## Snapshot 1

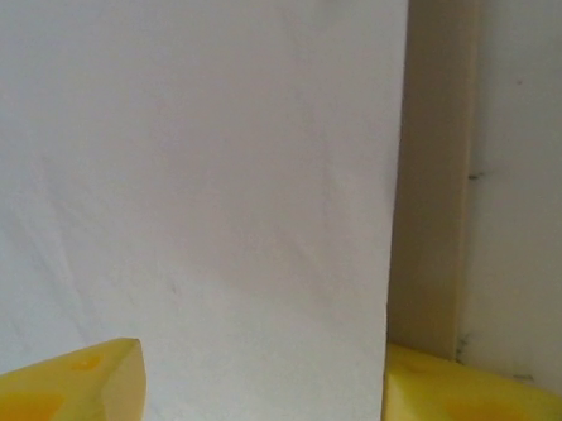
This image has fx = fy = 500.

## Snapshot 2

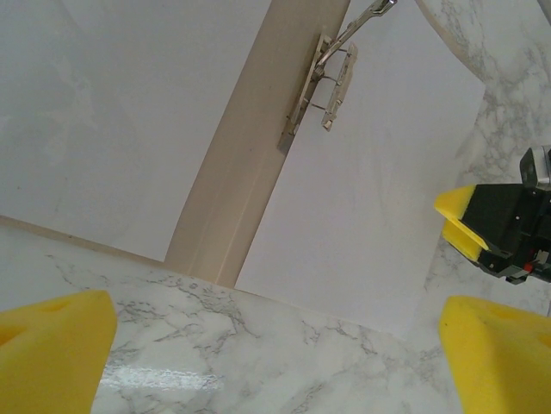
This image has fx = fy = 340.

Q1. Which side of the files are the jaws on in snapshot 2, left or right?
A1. left

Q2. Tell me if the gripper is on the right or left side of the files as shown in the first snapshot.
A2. right

